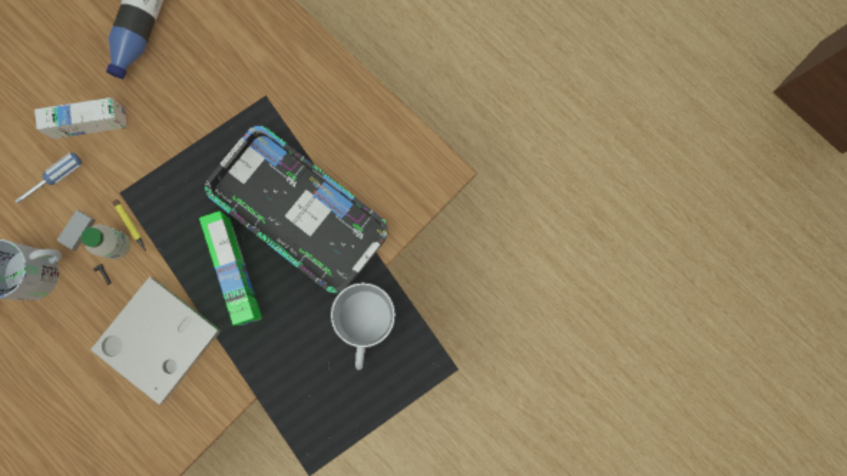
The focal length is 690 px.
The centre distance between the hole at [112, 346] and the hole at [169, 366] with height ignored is 99 mm.
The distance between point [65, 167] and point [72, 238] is 120 mm.
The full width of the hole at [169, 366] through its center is 24 mm.
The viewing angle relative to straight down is 9 deg.
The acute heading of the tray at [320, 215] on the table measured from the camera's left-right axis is 38 deg.
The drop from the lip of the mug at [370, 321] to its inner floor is 116 mm.
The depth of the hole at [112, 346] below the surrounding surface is 15 mm.
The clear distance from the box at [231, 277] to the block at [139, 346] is 36 mm.
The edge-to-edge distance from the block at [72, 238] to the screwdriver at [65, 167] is 61 mm.
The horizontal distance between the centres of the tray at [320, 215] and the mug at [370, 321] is 206 mm.
